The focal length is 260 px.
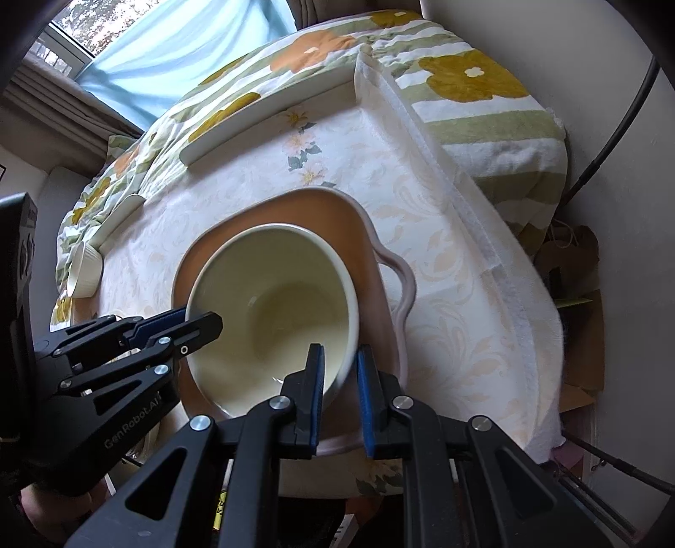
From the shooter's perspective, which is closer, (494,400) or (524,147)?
(494,400)

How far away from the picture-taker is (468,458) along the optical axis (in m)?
0.056

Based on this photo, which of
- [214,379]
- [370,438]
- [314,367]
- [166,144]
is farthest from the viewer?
[166,144]

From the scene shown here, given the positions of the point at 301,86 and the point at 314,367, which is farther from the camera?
the point at 301,86

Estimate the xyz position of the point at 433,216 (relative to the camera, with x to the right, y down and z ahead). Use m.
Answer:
(0.074, -0.054, 0.183)

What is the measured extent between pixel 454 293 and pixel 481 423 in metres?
0.117

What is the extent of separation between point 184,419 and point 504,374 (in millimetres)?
287

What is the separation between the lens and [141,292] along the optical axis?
27.1 cm

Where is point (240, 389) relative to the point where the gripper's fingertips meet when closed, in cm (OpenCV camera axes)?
(-5.7, 2.3, 0.5)

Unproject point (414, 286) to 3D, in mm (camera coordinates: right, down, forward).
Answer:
(35, 0, 115)

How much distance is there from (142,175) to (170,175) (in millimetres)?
267

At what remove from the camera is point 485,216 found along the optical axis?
0.429ft

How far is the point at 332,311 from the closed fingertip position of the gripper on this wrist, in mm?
26

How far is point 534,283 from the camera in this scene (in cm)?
11.4

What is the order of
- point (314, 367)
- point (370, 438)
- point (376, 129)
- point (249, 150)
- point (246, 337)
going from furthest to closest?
point (249, 150) → point (376, 129) → point (246, 337) → point (314, 367) → point (370, 438)

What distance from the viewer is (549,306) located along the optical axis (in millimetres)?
107

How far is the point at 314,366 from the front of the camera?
9.2cm

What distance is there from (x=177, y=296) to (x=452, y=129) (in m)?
0.519

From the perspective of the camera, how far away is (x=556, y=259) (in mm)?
545

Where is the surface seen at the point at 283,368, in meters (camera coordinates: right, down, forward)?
(-0.033, 0.049, 0.150)

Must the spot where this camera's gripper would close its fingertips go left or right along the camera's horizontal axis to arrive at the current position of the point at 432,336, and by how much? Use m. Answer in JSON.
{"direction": "right", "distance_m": 0.063}

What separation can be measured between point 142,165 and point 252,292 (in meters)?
1.041

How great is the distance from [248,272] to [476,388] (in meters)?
0.161

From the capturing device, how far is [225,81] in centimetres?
70.1

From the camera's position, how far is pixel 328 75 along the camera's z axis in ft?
0.730

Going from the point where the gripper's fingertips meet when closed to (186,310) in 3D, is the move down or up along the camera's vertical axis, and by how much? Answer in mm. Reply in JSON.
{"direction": "up", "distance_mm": 24}

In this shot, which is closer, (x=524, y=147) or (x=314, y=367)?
(x=314, y=367)
